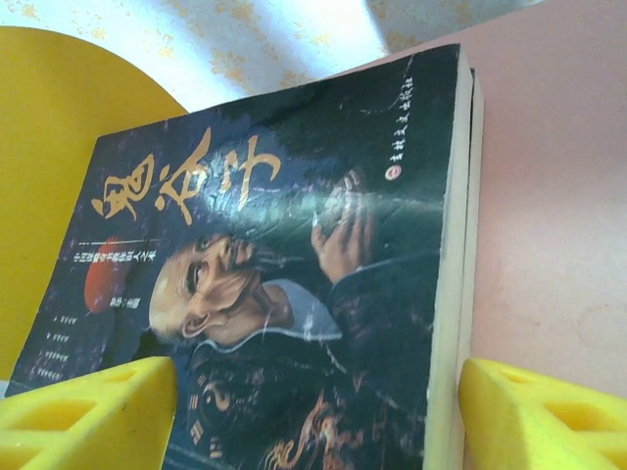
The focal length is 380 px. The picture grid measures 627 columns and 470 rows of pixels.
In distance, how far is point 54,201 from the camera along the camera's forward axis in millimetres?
208

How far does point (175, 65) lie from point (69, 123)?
0.347 m

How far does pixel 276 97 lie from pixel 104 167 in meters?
0.120

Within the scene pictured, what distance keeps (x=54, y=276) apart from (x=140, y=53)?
42.3 centimetres

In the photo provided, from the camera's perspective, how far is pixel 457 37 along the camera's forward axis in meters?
0.187

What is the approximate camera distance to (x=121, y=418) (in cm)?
6.9

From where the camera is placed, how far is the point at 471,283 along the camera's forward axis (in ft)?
0.389

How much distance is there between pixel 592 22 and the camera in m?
0.148

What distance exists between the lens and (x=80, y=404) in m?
0.070

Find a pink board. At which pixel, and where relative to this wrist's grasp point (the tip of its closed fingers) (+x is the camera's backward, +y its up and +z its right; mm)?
[558, 195], offset (-28, 47, 77)

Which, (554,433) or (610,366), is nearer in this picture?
(554,433)

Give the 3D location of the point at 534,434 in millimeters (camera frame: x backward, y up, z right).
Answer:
(-63, -34, 36)

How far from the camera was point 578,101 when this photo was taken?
13.4 centimetres

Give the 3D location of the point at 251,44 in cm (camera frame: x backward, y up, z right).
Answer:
(-45.7, 22.5, -7.9)

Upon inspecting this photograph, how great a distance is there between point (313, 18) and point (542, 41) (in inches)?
12.04

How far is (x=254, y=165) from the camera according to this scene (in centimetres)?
14.5

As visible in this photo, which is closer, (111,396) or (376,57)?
(111,396)

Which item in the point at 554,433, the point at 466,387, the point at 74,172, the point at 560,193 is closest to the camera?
the point at 554,433
